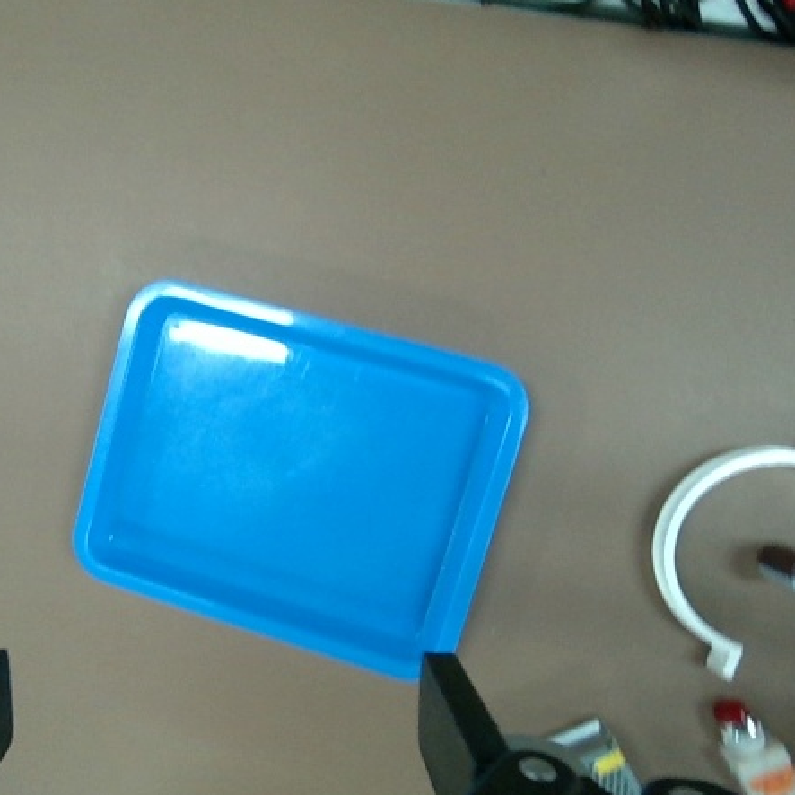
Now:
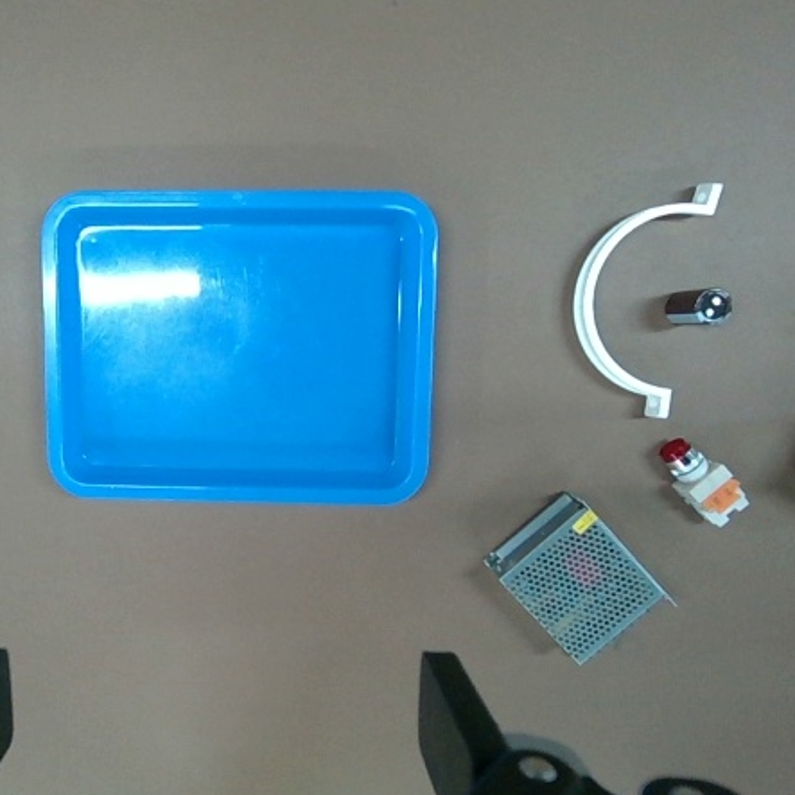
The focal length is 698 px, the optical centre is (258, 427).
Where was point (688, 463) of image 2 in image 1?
[743, 733]
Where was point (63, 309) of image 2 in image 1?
[129, 387]
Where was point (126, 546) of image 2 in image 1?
[126, 635]
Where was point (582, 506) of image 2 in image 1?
[610, 742]
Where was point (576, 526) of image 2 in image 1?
[599, 766]
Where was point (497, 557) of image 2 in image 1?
hidden
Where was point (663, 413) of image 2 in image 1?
[727, 670]
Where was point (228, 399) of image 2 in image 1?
[268, 520]
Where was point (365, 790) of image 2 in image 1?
out of view
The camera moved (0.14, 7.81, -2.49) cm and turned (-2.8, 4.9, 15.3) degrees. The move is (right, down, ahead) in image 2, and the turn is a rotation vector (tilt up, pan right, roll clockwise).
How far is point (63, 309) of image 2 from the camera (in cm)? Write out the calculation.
In image 1: (129, 387)
Lens distortion: small
With the camera's turn undone = (129, 387) rotated by (2.8, -4.9, -15.3) degrees = (56, 396)
Parallax in y = 396 - 309 = 87 px
Pixels from centre = 396 - 427 = -31 px
Depth = (focal length × move down - pixels from centre × move ahead) / parallax = (698 × 7.81 - (-31) × (-2.49)) / 87 = (5451.38 - 77.19) / 87 = 5374.19 / 87 = 61.8 cm
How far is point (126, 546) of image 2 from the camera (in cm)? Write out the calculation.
In image 1: (126, 635)
Lens distortion: small
With the camera's turn undone = (126, 635) rotated by (2.8, -4.9, -15.3) degrees = (122, 637)
Parallax in y = 637 - 546 = 91 px
Pixels from centre = 637 - 427 = 210 px
Depth = (focal length × move down - pixels from centre × move ahead) / parallax = (698 × 7.81 - 210 × (-2.49)) / 91 = (5451.38 - (-522.9)) / 91 = 5974.28 / 91 = 65.7 cm
